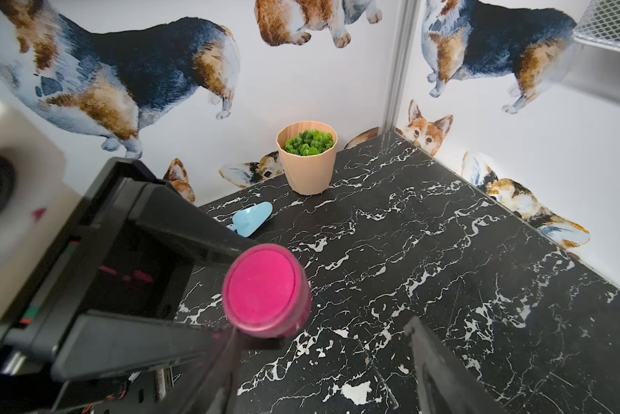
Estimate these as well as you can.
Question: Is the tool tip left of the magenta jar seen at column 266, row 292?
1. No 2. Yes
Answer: 1

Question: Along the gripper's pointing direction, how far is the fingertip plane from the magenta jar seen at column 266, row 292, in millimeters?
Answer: 6 millimeters

